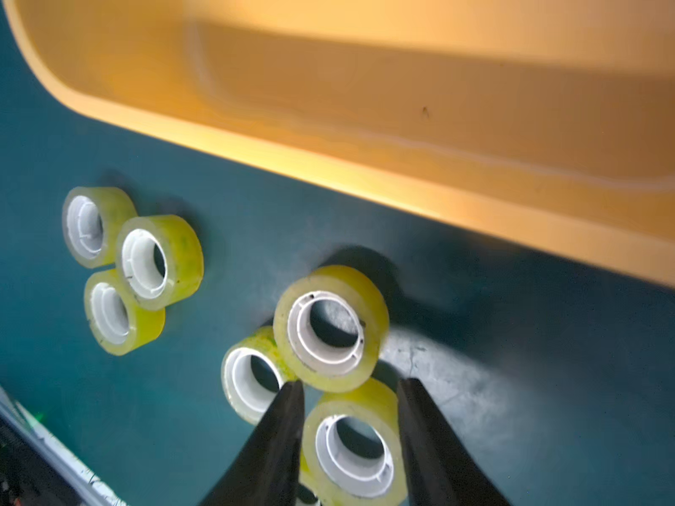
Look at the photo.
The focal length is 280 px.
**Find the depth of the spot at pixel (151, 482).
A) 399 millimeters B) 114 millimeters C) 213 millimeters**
C)

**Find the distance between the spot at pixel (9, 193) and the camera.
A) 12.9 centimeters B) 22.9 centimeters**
B)

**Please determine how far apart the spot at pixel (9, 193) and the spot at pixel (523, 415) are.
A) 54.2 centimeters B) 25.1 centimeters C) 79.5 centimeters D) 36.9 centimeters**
D)

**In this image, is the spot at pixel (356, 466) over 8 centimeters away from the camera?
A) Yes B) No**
A)

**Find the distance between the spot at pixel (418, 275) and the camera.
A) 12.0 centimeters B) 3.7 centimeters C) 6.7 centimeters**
A)

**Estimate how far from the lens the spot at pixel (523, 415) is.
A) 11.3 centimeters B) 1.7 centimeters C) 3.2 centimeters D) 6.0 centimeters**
A)

